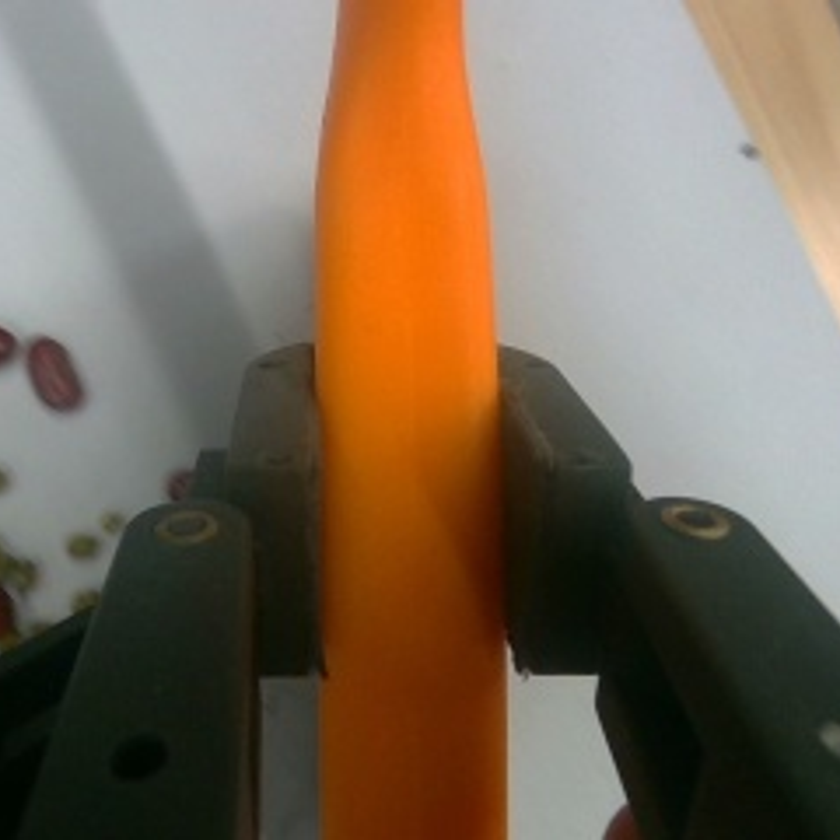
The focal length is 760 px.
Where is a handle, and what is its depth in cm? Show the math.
Pixel: (404, 264)
Endpoints: (324, 421), (499, 418)
Size in the image = sqrt((499 - 324)^2 + (421 - 418)^2) = 175 px
True size ≈ 1.8 cm
Depth = focal length * true size / size in the image = 760 * 1.8 / 175 = 7.8 cm
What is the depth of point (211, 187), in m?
0.159
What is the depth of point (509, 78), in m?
0.193
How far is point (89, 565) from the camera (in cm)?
13.9
